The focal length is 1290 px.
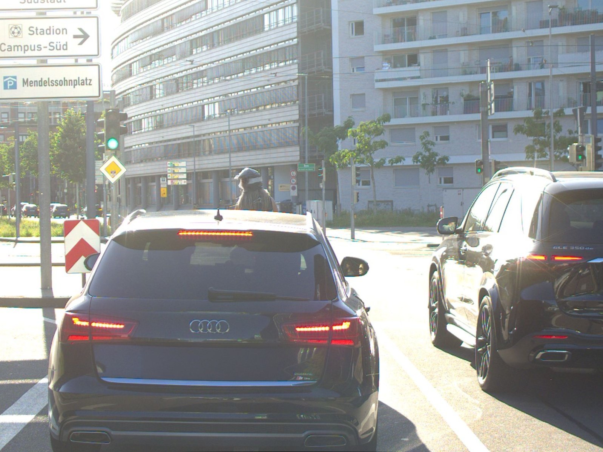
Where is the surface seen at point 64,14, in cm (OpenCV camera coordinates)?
(-358, -318, 1949)

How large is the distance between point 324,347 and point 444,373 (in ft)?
16.0

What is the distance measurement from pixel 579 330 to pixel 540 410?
761 millimetres

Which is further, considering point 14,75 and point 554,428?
point 14,75

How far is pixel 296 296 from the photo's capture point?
6.62 metres

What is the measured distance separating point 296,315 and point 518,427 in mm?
2872

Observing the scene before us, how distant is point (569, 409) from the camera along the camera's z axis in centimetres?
954

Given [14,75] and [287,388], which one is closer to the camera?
[287,388]

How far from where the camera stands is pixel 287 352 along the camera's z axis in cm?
661

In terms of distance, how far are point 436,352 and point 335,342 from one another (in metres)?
6.27

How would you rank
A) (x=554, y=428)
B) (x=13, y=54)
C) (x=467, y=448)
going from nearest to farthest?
1. (x=467, y=448)
2. (x=554, y=428)
3. (x=13, y=54)

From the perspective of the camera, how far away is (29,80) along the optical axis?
63.1 feet

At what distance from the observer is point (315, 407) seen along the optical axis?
654 cm

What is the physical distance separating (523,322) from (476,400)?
2.72ft

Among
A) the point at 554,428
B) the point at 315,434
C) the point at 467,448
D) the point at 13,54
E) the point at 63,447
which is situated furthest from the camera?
the point at 13,54

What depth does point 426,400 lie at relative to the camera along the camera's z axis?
999 centimetres

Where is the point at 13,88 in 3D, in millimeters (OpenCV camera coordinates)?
(-4300, -2040, 19226)

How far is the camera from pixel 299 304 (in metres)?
6.66

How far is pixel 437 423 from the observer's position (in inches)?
356

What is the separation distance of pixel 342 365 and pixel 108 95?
523 inches

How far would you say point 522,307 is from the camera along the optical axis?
9.41 m

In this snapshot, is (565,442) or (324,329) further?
(565,442)

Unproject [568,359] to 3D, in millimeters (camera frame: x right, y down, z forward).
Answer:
(1904, 946, 9237)
